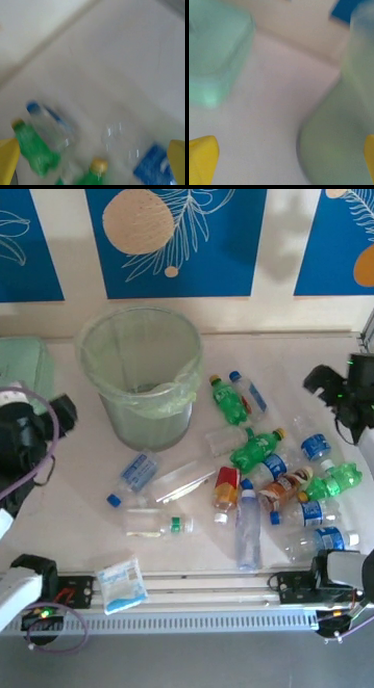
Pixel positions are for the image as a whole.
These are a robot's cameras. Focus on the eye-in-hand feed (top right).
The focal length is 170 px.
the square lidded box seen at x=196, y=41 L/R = left
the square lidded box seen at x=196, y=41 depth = 32.2 centimetres
